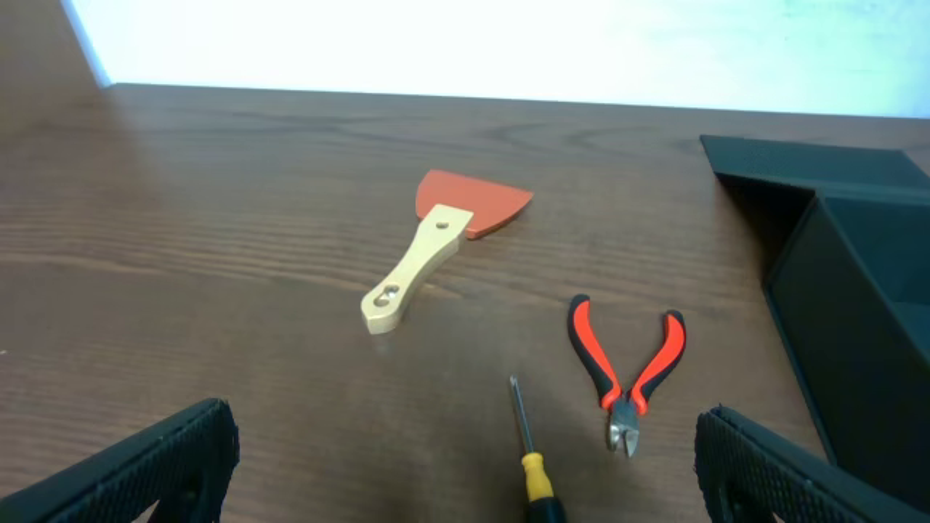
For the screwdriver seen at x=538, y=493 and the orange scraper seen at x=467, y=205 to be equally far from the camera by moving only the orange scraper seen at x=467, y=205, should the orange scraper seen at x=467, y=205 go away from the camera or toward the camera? toward the camera
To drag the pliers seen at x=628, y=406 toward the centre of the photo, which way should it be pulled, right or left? left
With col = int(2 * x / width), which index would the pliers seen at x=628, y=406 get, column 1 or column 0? column 1
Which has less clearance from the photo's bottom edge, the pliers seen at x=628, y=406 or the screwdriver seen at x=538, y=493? the screwdriver
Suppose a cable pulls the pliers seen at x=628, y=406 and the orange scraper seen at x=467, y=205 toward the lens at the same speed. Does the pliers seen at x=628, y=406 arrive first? yes
